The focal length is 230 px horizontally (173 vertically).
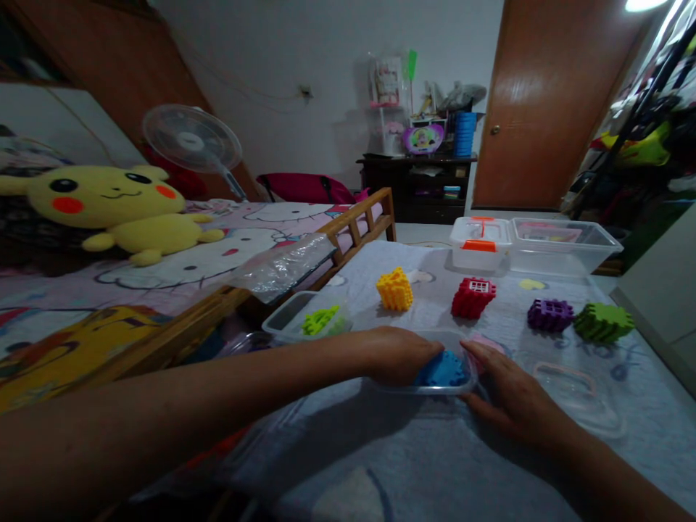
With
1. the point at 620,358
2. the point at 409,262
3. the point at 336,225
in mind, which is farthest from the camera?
the point at 336,225

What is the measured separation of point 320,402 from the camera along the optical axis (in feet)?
1.080

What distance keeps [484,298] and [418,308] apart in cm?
14.5

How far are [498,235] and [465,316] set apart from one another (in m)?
0.277

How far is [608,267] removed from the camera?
1043 millimetres

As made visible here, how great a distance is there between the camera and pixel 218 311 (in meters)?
0.450

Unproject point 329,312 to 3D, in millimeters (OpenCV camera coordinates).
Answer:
(-27, 114, 402)

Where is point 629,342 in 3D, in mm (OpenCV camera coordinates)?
(455, 182, 266)

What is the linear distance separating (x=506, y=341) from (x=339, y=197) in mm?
1298

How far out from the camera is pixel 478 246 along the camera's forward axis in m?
0.437

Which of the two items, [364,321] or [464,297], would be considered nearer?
[464,297]

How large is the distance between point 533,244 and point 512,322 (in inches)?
9.50

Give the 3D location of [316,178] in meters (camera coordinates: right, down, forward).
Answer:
(-0.159, -0.592, 1.296)

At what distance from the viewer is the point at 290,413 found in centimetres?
33.0

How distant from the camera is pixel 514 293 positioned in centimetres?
41.0

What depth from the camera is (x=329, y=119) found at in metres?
1.977

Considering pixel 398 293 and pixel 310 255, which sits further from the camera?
pixel 310 255

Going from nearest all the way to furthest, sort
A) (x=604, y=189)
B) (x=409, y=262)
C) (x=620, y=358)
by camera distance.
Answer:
(x=620, y=358) → (x=409, y=262) → (x=604, y=189)

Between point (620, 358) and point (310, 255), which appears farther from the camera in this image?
point (310, 255)

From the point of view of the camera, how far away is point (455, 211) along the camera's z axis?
5.667ft

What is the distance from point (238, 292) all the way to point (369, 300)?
0.237 meters

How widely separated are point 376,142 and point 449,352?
2146 mm

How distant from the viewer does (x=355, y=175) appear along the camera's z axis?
2193 mm
